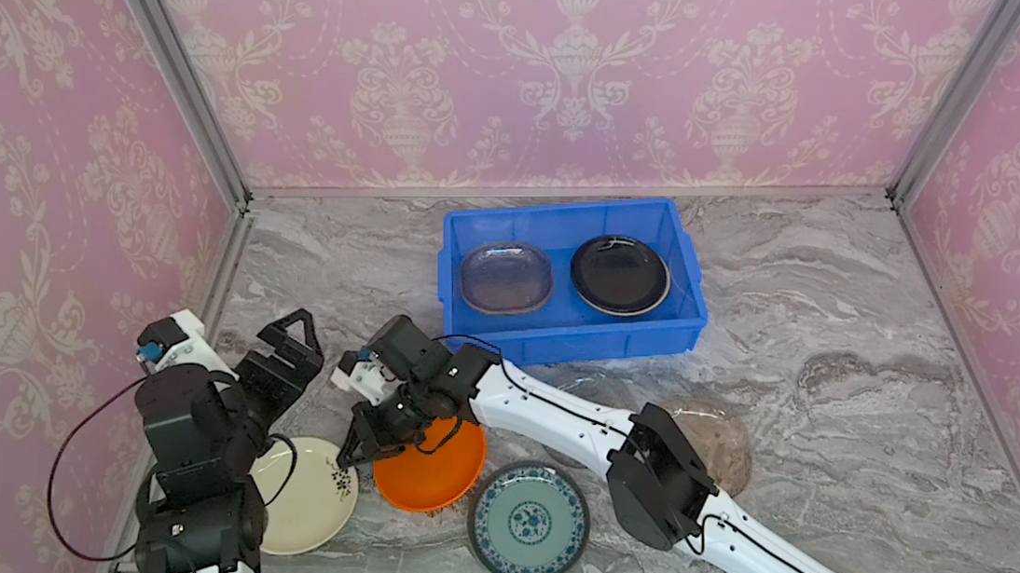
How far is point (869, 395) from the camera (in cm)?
98.4
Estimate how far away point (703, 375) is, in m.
1.005
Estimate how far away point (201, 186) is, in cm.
116.4
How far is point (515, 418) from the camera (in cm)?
74.3
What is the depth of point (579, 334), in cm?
94.1
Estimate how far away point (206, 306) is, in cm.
114.8
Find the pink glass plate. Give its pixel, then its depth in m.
(509, 278), 1.092 m
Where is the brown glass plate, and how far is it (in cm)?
(723, 444), 93.5 cm
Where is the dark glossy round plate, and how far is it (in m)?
(618, 277), 1.081 m
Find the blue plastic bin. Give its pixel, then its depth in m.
(549, 285), 1.069 m
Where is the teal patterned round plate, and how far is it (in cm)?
(529, 523), 86.7 cm
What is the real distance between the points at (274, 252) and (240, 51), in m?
0.322
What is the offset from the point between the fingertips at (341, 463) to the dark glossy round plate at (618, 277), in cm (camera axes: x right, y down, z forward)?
38.5, -24.1, 16.8
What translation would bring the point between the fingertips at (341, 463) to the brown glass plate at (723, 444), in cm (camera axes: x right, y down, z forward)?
50.9, -1.9, 2.2
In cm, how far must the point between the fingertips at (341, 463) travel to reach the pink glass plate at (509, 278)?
36.8
